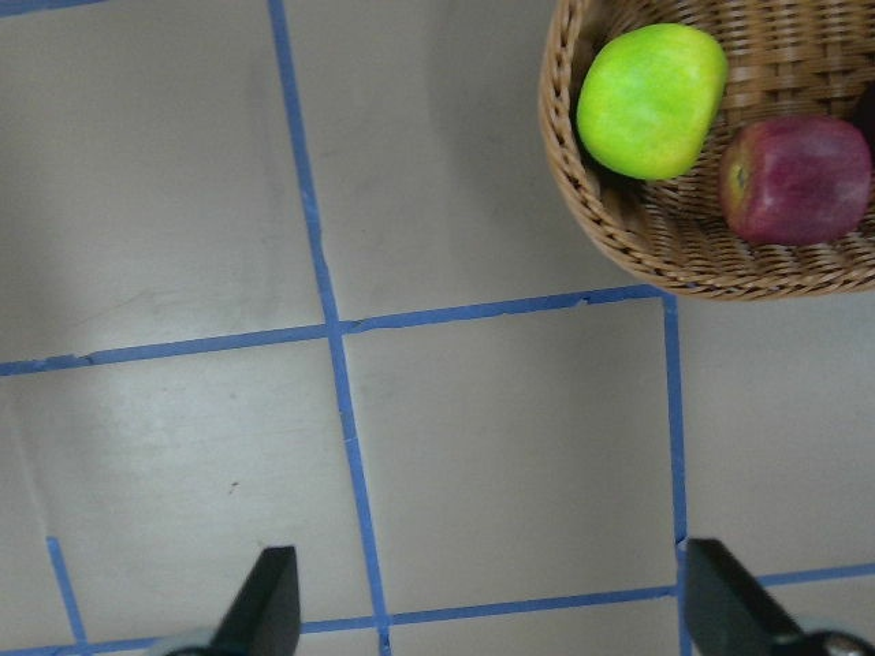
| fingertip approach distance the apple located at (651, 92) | 19.1 cm |
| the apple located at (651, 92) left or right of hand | right |
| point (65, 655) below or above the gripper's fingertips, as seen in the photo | below |
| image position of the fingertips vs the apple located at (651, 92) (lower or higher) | lower |
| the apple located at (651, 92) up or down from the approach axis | up |
